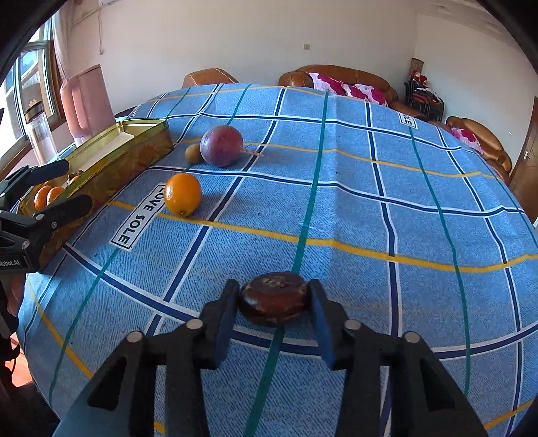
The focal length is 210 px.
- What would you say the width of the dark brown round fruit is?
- 37 mm
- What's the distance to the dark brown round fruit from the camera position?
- 98 mm
